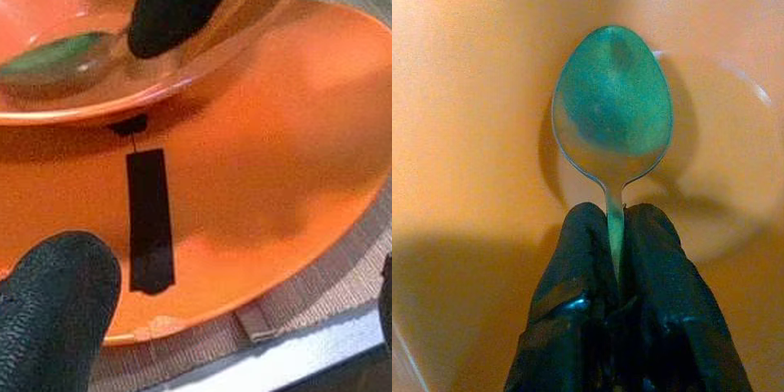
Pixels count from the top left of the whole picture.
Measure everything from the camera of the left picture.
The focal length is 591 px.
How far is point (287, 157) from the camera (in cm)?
25.0
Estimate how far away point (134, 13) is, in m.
0.242
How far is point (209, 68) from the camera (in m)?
0.215
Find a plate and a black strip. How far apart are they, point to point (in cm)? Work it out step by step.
Plate: pixel (293, 155), depth ≈ 25.0 cm
Black strip: pixel (150, 216), depth ≈ 24.0 cm
Difference in the image plane ≈ 6.5 cm
Depth difference = 25.0 − 24.0 = 1.0 cm
Total distance = √(difference in the image plane² + depth difference²) = √(6.5² + 1.0²) = 6.6 cm
